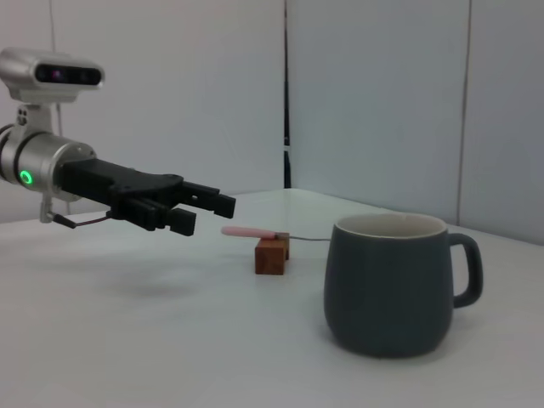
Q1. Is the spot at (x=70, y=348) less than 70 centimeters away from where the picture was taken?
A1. Yes.

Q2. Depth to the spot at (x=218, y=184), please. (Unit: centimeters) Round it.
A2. 96 centimeters.

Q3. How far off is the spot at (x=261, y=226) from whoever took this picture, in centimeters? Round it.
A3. 73 centimeters.

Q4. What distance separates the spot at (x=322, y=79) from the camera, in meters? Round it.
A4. 0.91 meters.

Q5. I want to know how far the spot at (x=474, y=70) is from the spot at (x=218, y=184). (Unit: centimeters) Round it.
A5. 49 centimeters.

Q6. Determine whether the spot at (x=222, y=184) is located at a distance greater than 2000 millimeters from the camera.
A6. No.

